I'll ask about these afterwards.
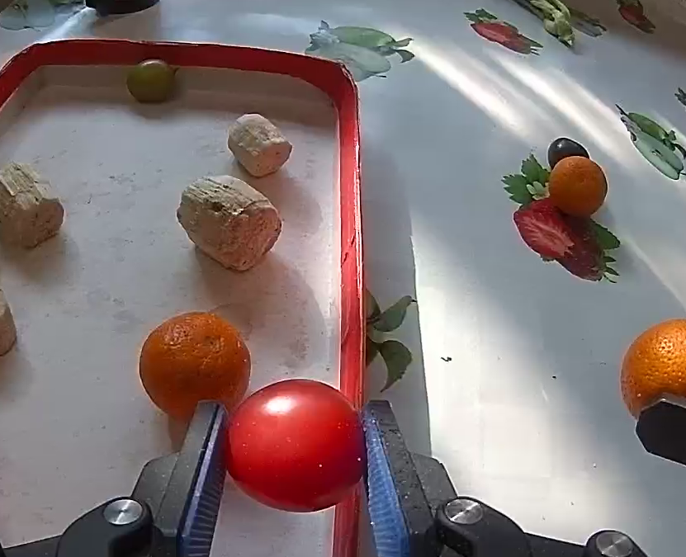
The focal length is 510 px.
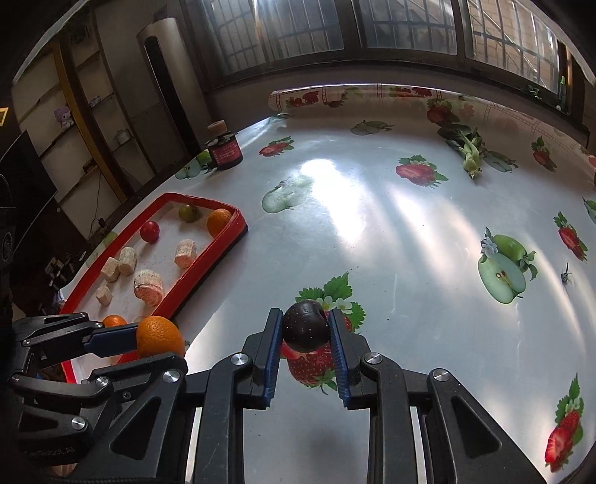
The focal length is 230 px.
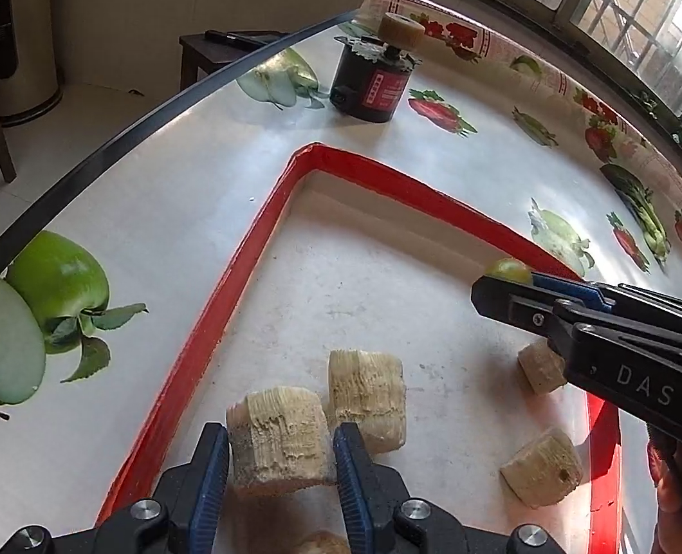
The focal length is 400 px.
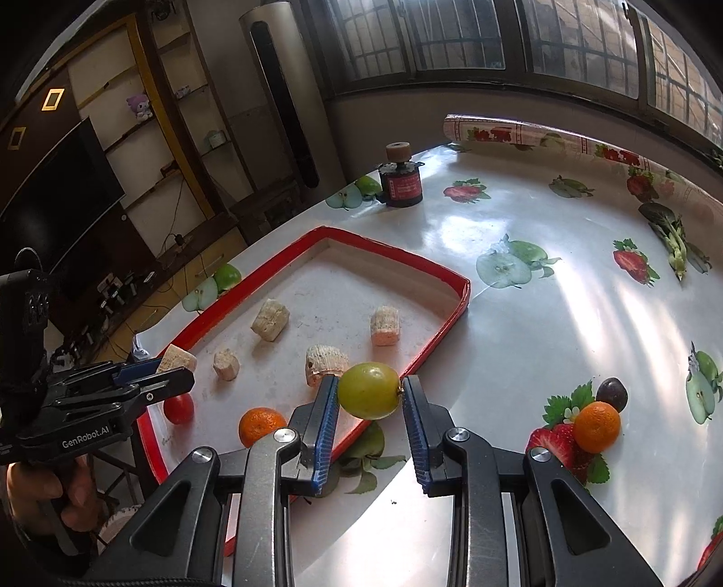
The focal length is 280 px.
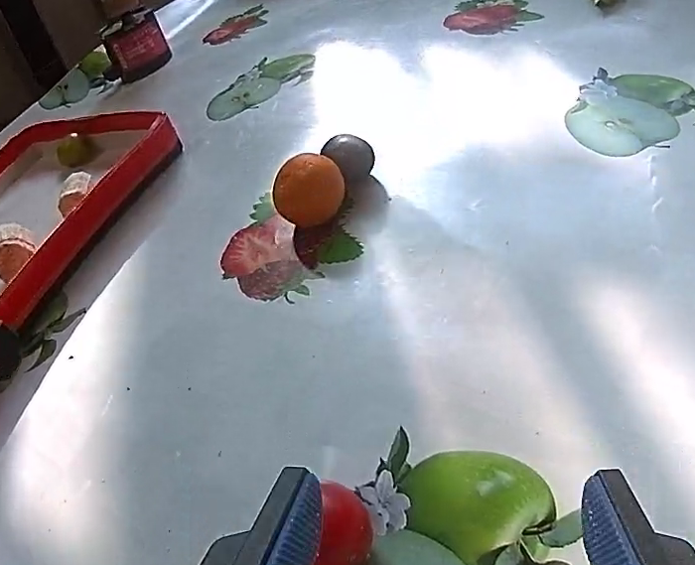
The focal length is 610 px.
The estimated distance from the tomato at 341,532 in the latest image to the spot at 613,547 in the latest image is 0.088 meters.
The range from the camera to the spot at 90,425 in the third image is 0.114 meters.
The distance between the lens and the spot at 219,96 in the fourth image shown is 1.226 meters.
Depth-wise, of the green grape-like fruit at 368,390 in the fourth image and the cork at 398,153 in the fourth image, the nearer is the green grape-like fruit.
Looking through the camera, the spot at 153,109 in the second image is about 1.345 meters away.
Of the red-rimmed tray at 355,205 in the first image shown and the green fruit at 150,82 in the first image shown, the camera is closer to the red-rimmed tray.
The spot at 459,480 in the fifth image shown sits 0.185 meters from the camera.
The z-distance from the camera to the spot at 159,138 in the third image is 0.190 meters.
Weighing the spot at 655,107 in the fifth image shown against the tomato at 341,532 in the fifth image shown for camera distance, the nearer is the tomato at 341,532 in the fifth image shown.
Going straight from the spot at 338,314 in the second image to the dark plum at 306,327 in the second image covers 0.017 meters.
